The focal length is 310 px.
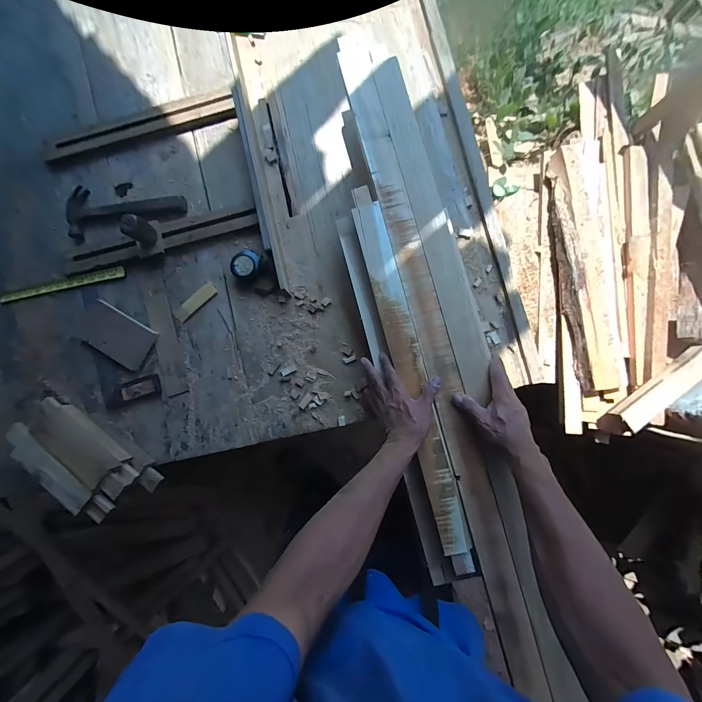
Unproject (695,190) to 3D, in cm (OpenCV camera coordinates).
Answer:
(91.6, -42.6, 81.9)

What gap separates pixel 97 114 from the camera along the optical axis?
0.738 meters

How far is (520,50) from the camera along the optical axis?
1.085 meters

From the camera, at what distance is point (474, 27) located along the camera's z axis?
4.046ft

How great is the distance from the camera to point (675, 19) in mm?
1337

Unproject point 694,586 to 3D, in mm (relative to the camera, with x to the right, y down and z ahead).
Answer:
(967, 664, 868)

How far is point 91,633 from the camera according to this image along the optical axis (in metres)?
1.290

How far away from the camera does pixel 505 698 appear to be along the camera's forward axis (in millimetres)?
278

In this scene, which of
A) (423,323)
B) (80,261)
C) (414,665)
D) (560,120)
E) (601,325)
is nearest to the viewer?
(414,665)

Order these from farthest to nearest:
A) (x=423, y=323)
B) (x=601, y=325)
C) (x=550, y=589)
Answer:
(x=601, y=325), (x=423, y=323), (x=550, y=589)

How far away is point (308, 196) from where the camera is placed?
2.227 feet

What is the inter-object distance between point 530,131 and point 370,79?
0.750 metres

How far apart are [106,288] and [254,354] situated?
1.237ft

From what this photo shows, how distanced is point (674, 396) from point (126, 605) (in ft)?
7.003

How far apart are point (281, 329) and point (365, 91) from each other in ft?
1.557

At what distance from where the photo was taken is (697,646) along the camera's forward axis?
4.029ft

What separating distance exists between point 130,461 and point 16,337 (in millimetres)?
419

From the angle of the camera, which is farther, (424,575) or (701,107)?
(701,107)

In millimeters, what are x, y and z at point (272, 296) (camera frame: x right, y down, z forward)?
(-168, -117, 657)

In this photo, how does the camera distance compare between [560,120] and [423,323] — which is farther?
[560,120]

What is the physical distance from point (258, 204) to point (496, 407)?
585 millimetres

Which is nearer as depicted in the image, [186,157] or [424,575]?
[424,575]

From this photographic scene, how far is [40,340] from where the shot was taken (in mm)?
699
